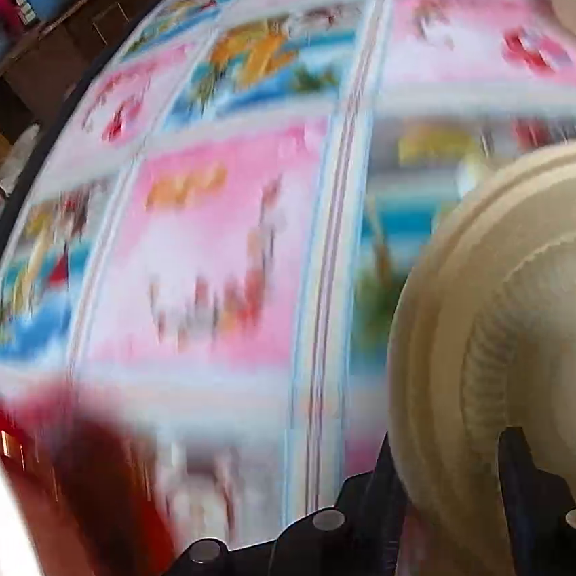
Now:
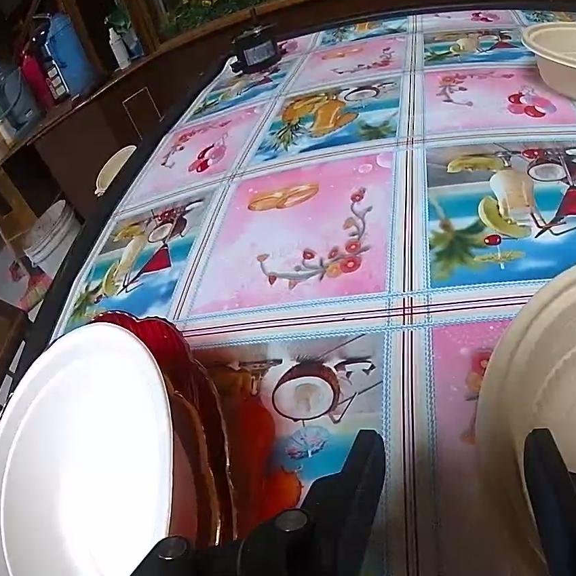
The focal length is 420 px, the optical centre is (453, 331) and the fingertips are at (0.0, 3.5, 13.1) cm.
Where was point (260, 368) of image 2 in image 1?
[150, 466]
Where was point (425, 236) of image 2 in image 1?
[351, 270]
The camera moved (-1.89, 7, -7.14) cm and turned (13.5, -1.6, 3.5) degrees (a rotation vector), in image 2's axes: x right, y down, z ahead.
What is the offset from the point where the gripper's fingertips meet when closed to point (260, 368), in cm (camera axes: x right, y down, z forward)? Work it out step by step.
Same point in image 1: (150, 466)
Lens distortion: too large to triangulate
Depth ~ 18.8 cm
Right of the camera ~ -9.4 cm
Down from the camera ~ 1.8 cm
Offset = (right, down, depth) - fingertips = (-9.4, 1.8, 18.8) - (0.0, 3.5, 13.1) = (-9.4, -1.7, 5.7) cm
If I closed now, would that point be between the fingertips? no
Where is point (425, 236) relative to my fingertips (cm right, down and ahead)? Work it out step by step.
Same point in image 1: (351, 270)
Lens distortion: small
Corrected for the turn = (351, 270) rotated by (-13.5, 1.6, -3.5) degrees = (363, 375)
Parallax in y = 375 - 236 = 139 px
Pixels from centre = 375 - 331 = 44 px
Depth = (focal length * move down - pixels from centre * move ahead) / parallax = (420 * 7 - 44 * (-7.14)) / 139 = (2940 - (-314.16)) / 139 = 3254.16 / 139 = 23.4 cm
Right of the camera = (x - centre x) * depth / focal length = (425 - 453) * 23.4 / 420 = -1.6 cm
Down from the camera = (y - centre y) * depth / focal length = (236 - 331) * 23.4 / 420 = -5.3 cm
Offset = (right, down, depth) - fingertips = (-1.6, -5.3, 23.4) - (0.0, 3.5, 13.1) = (-1.6, -8.8, 10.3) cm
If I closed now, would that point be between the fingertips? no
